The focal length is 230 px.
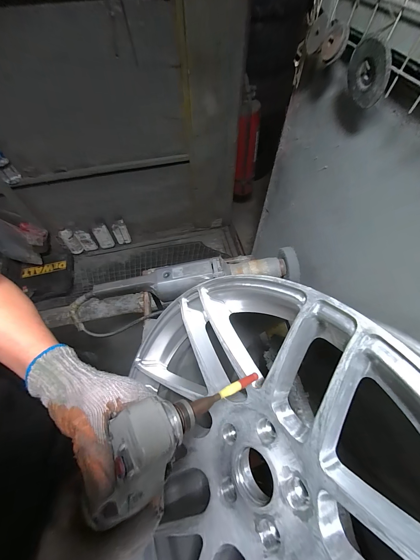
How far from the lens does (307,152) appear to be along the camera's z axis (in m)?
0.621

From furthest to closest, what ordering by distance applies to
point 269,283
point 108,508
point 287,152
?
point 287,152, point 269,283, point 108,508

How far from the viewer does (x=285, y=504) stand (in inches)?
10.86

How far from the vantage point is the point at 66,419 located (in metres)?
0.214

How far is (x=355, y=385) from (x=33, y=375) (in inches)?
13.16

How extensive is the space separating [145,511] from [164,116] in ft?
4.695

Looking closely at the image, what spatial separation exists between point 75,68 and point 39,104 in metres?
0.283

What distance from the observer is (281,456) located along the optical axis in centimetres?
29.4

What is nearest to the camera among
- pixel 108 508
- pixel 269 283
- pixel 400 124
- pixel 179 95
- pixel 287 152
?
pixel 108 508

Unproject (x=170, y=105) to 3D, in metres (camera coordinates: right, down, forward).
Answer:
(-0.191, -0.850, 1.101)

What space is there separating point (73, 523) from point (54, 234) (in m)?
1.417

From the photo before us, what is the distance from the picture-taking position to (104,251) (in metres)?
1.517

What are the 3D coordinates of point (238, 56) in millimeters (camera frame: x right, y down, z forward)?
(115, -911, 923)

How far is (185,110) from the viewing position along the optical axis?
1124mm

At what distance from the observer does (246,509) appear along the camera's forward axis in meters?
0.312

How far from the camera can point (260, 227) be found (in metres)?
1.006

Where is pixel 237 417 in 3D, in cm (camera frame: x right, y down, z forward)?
(4.2, 21.4, 35.3)

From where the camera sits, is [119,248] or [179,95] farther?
[119,248]

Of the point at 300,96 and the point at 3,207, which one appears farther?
the point at 3,207

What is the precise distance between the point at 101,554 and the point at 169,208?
1430mm

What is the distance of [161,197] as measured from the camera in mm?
1372

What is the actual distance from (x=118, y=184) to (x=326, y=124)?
102.9cm
